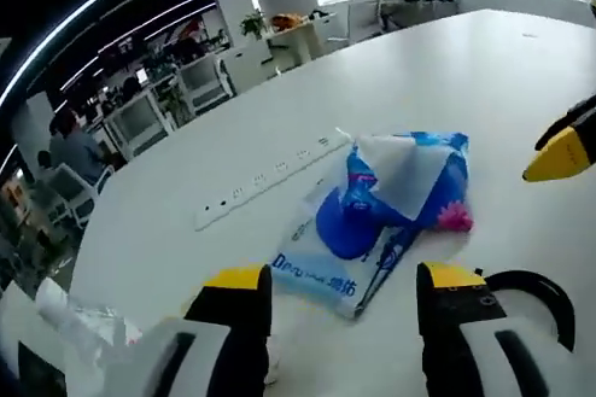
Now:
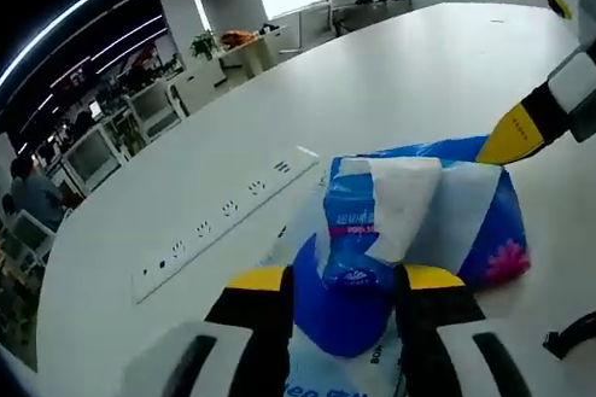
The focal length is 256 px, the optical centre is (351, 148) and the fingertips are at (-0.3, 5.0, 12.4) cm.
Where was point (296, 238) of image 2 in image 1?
[327, 187]
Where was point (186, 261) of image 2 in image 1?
[243, 201]
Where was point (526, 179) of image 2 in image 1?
[501, 165]
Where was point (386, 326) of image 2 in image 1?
[374, 244]
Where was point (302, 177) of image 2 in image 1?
[338, 150]
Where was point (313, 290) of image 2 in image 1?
[332, 216]
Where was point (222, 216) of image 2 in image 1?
[275, 172]
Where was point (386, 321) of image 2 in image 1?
[375, 241]
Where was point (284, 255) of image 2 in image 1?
[318, 197]
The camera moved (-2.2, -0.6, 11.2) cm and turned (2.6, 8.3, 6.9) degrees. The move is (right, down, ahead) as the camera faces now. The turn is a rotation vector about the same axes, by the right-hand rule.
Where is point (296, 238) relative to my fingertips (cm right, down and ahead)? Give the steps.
Same point in image 1: (327, 187)
Lens distortion: too large to triangulate
Depth ≈ 19.9 cm
Right of the camera ≈ -4.6 cm
Down from the camera ≈ 7.5 cm
From the fingertips = (right, down, depth) - fingertips = (-4.6, 7.5, 19.9) - (-0.3, 5.0, 12.4) = (-4.3, 2.5, 7.5) cm
Between the fingers? no
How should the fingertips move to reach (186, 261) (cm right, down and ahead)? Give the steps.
Same point in image 1: (243, 201)
Lens distortion: too large to triangulate
Depth ≈ 22.2 cm
Right of the camera ≈ -18.6 cm
Down from the camera ≈ 12.7 cm
From the fingertips = (right, down, depth) - fingertips = (-18.6, 12.7, 22.2) - (-0.3, 5.0, 12.4) = (-18.3, 7.7, 9.8) cm
Between the fingers? no
